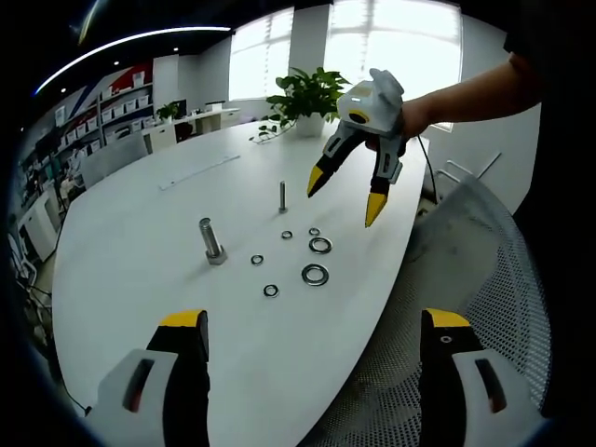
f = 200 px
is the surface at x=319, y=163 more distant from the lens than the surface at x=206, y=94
No
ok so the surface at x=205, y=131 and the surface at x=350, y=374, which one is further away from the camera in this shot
Of the surface at x=205, y=131 and the surface at x=350, y=374, the one with the larger depth is the surface at x=205, y=131.
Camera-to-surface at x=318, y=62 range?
The surface at x=318, y=62 sits 1887 mm from the camera.
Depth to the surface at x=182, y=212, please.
The distance from the camera to the surface at x=182, y=212 comes out to 345 mm.
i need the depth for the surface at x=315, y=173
Measured from the camera, the surface at x=315, y=173 is 285 mm away.
